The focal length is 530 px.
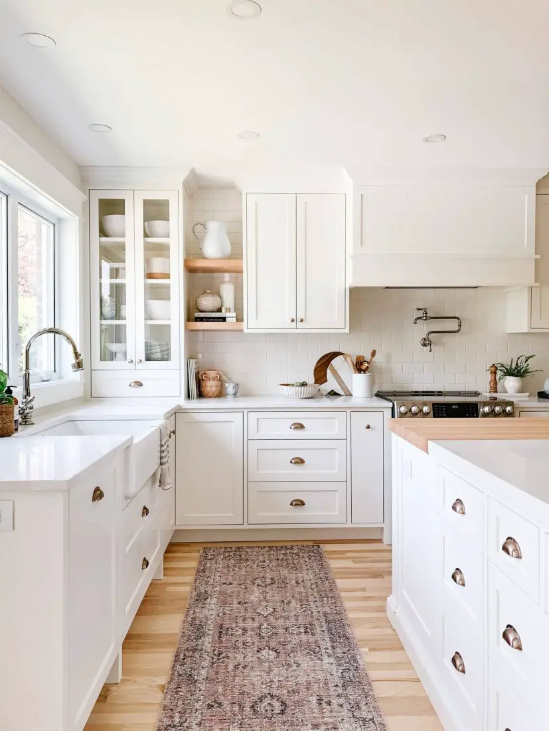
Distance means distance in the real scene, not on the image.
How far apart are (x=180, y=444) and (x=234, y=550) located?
0.75 m

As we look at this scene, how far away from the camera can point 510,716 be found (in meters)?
1.22

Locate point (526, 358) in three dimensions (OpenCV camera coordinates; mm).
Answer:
(1913, -53, 3994)

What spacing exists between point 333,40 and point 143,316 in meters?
2.10

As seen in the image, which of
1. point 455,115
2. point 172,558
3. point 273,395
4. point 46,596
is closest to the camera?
point 46,596

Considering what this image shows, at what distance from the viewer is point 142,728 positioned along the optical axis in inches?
67.5

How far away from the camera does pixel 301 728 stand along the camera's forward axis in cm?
172

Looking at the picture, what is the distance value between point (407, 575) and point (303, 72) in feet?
7.17

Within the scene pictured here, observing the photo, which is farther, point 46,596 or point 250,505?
point 250,505

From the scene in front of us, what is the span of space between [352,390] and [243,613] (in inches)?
75.6

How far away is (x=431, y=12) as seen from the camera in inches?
73.2

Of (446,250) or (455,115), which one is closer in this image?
(455,115)

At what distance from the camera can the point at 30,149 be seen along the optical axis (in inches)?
104

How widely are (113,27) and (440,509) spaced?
2103mm

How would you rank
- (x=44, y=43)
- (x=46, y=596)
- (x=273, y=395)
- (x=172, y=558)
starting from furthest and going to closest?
1. (x=273, y=395)
2. (x=172, y=558)
3. (x=44, y=43)
4. (x=46, y=596)

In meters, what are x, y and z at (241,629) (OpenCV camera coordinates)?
(-0.14, 1.18, 2.34)

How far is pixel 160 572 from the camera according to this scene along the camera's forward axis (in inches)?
113

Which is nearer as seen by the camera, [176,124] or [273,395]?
[176,124]

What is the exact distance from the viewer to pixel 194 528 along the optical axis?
339cm

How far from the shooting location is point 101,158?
3332 mm

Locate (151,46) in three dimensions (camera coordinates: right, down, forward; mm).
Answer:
(-488, -1262, 2074)

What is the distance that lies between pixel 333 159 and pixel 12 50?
6.18ft

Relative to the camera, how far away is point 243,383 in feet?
13.0
